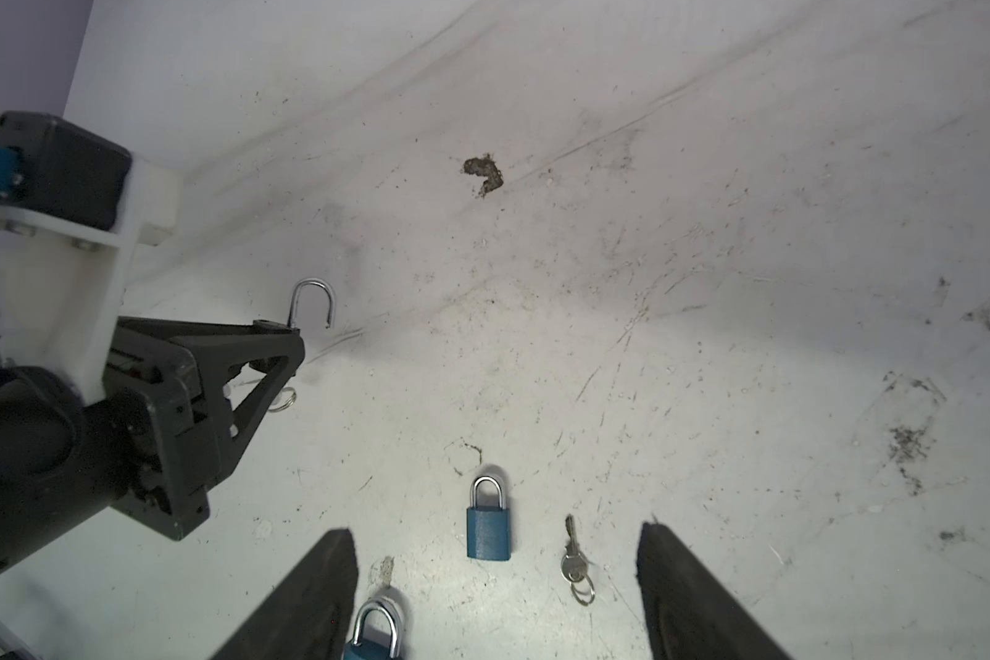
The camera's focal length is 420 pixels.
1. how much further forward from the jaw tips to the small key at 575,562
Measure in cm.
Around 8.0 centimeters.
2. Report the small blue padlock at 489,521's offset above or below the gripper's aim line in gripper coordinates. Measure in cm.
11.5 centimeters down.
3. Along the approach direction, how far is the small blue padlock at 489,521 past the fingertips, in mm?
Around 96 millimeters.
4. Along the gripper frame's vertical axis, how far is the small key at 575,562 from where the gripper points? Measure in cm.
12.6 centimeters down.
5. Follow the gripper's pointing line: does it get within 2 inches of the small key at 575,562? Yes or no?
No.
